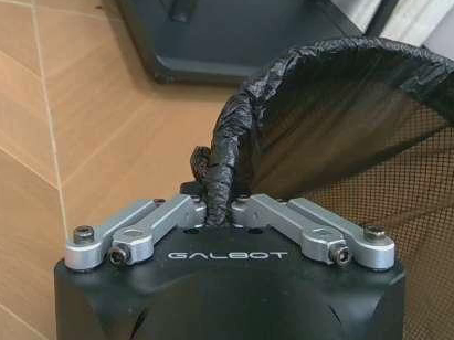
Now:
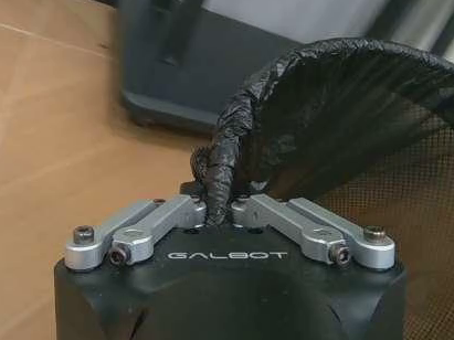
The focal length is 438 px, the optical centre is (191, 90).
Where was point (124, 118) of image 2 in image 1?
[149, 79]
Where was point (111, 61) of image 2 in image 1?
[112, 22]
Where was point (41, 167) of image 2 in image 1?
[100, 141]
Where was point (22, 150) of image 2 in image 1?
[78, 128]
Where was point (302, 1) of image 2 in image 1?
out of view
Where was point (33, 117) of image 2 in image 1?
[72, 94]
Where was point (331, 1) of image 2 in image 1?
out of view
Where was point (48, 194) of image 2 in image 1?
[117, 165]
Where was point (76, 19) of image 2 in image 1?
out of view
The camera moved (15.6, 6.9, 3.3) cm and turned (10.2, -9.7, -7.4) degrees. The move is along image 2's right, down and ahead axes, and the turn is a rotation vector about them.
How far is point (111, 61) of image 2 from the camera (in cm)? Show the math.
Same point in image 1: (112, 22)
Lens distortion: small
Without the rotation = (112, 22) rotated by (-10.2, 9.7, 7.4) degrees = (192, 96)
Disparity in x = 192 − 111 = 81 px
Pixels from centre = 192 − 191 = 1 px
Depth = (focal length × move right − pixels from centre × move ahead) ÷ disparity = (438 × 15.6 − 1 × 3.3) ÷ 81 = (6832.8 − 3.3) ÷ 81 = 6829.5 ÷ 81 = 84.3 cm
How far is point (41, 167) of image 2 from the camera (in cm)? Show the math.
Same point in image 1: (100, 141)
Lens distortion: small
Without the rotation = (100, 141) rotated by (-10.2, 9.7, 7.4) degrees = (163, 213)
Disparity in x = 163 − 41 = 122 px
Pixels from centre = 163 − 191 = -28 px
Depth = (focal length × move right − pixels from centre × move ahead) ÷ disparity = (438 × 15.6 − (-28) × 3.3) ÷ 122 = (6832.8 − (-92.4)) ÷ 122 = 6925.2 ÷ 122 = 56.8 cm
